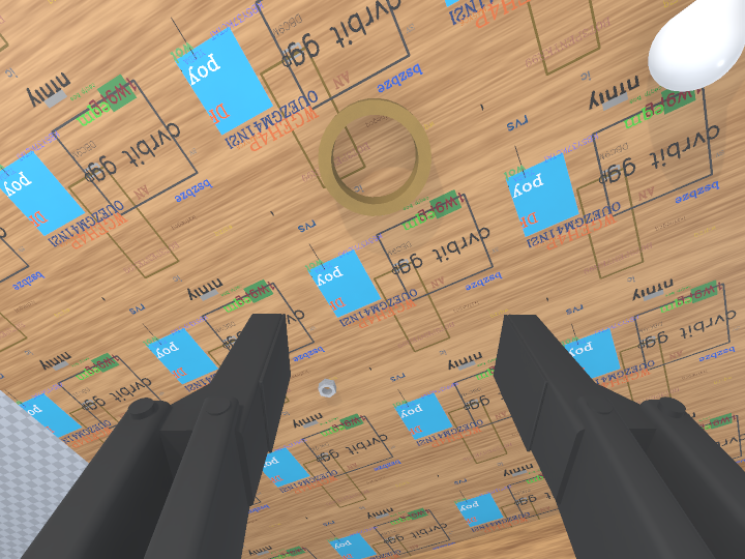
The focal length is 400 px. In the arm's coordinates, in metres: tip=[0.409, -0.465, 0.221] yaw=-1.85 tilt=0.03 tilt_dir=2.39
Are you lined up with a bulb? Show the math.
Bulb: at (698, 45)
Where the gripper would land: (377, 162)
Error right in the picture ≈ 0.224 m
Error up in the picture ≈ 0.096 m
Picture right, in the arm's axes = (cos(yaw), sin(yaw)) = (cos(-1.85), sin(-1.85)) = (-0.276, -0.961)
Picture up, in the arm's axes = (-sin(yaw), cos(yaw)) = (0.961, -0.276)
Move = error right * picture right + error up * picture up = 0.224 * (-0.276, -0.961) + 0.096 * (0.961, -0.276) = (0.030, -0.242) m
Target = tip + move = (0.409, -0.465) + (0.030, -0.242) = (0.439, -0.707) m
Length of the move = sqrt(0.030^2 + (-0.242)^2) = 0.244 m
Lined up (within 0.02 m)? 0.244 >= 0.02, so no
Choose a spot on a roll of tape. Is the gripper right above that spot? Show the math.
Roll of tape: at (396, 196)
Where the gripper would land: (377, 162)
Error right in the picture ≈ 0.018 m
Error up in the picture ≈ -0.026 m
Picture right, in the arm's axes = (cos(yaw), sin(yaw)) = (cos(-1.85), sin(-1.85)) = (-0.276, -0.961)
Picture up, in the arm's axes = (-sin(yaw), cos(yaw)) = (0.961, -0.276)
Move = error right * picture right + error up * picture up = 0.018 * (-0.276, -0.961) + (-0.026) * (0.961, -0.276) = (-0.030, -0.010) m
Target = tip + move = (0.409, -0.465) + (-0.030, -0.010) = (0.379, -0.475) m
Length of the move = sqrt((-0.030)^2 + (-0.010)^2) = 0.032 m
Lined up (within 0.02 m)? 0.032 >= 0.02, so no
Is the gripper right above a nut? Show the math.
Nut: at (327, 384)
Where the gripper would land: (377, 162)
Error right in the picture ≈ -0.053 m
Error up in the picture ≈ -0.260 m
Picture right, in the arm's axes = (cos(yaw), sin(yaw)) = (cos(-1.85), sin(-1.85)) = (-0.276, -0.961)
Picture up, in the arm's axes = (-sin(yaw), cos(yaw)) = (0.961, -0.276)
Move = error right * picture right + error up * picture up = -0.053 * (-0.276, -0.961) + (-0.260) * (0.961, -0.276) = (-0.235, 0.123) m
Target = tip + move = (0.409, -0.465) + (-0.235, 0.123) = (0.174, -0.342) m
Length of the move = sqrt((-0.235)^2 + 0.123^2) = 0.265 m
Lined up (within 0.02 m)? 0.265 >= 0.02, so no
